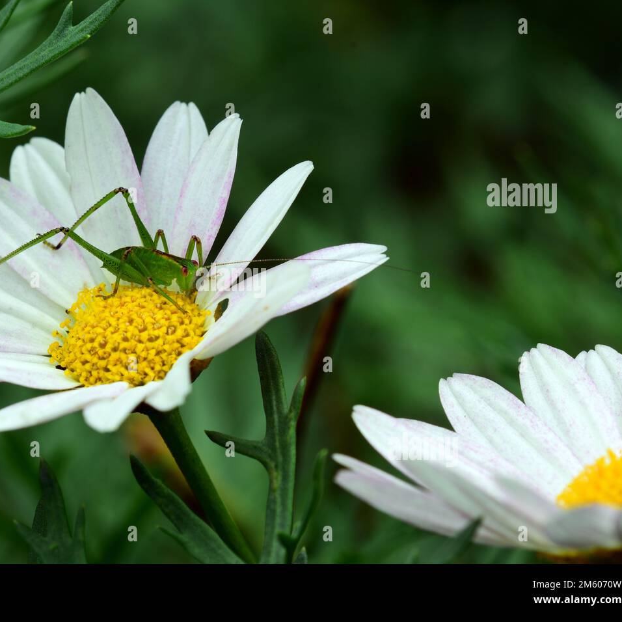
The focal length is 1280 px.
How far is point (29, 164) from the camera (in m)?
0.13
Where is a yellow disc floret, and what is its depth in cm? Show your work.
Position in the image: (125, 335)
Endpoints: (49, 351), (205, 318)
Span in the image = √((205 - 49)² + (351 - 318)²) = 159 px
Physical span ≈ 1.5 cm
Distance from the camera = focal length · physical span / span in the image = 1280 · 1.5 / 159 = 12.1 cm
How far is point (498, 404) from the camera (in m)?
0.11
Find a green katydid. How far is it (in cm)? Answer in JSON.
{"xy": [138, 259], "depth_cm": 12.9}
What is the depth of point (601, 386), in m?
0.11
